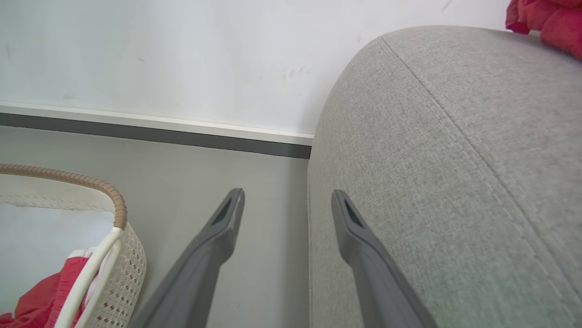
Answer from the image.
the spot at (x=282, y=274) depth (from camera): 35.5 centimeters.
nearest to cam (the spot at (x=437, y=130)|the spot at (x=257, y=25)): The spot at (x=437, y=130).
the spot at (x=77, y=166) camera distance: 42.6 centimeters.
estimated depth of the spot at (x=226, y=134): 50.2 centimeters.
